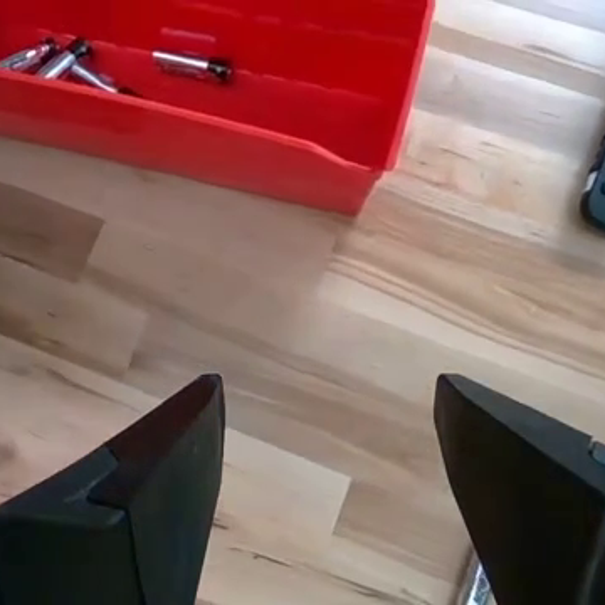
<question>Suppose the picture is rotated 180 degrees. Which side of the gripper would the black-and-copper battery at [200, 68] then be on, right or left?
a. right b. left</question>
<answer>a</answer>
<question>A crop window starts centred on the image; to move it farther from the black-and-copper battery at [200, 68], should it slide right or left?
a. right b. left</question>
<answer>a</answer>
